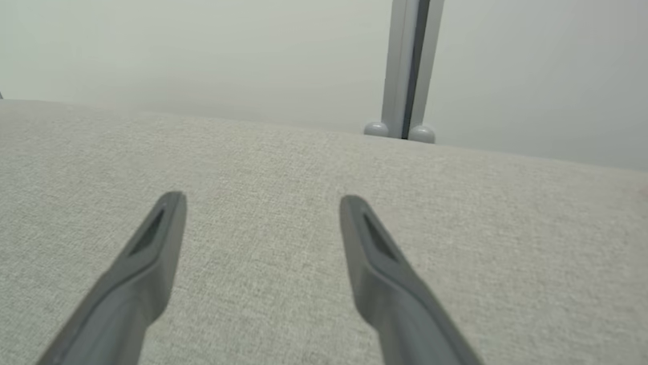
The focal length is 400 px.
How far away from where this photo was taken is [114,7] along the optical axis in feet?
2.19

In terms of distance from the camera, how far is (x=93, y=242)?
224 millimetres

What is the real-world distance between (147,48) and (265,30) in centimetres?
25.1

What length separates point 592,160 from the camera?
594 millimetres

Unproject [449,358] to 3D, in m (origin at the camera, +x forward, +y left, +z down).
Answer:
(0.068, -0.021, 0.029)

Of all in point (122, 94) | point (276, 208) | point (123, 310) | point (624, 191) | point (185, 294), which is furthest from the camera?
point (122, 94)

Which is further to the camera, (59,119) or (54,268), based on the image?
(59,119)

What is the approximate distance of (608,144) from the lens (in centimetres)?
57.8

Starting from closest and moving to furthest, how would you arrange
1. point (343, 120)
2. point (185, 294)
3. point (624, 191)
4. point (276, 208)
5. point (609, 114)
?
point (185, 294)
point (276, 208)
point (624, 191)
point (609, 114)
point (343, 120)

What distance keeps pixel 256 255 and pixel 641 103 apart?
1.842ft

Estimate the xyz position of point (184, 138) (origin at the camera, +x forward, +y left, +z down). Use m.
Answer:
(0.357, 0.133, -0.043)

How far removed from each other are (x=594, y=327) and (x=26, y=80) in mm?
1095

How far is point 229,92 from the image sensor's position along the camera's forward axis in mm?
700

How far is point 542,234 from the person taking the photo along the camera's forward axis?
0.25 m

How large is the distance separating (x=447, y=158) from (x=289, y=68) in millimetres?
382

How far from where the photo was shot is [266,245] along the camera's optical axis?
0.23 meters

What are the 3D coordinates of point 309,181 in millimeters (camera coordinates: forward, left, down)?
(290, 12, -1)

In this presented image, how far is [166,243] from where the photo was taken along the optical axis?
0.272 ft

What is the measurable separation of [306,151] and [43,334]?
0.23 meters

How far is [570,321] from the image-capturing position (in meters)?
0.20

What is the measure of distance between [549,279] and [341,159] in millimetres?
164

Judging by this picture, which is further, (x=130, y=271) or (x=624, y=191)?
(x=624, y=191)

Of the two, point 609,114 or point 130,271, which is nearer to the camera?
point 130,271
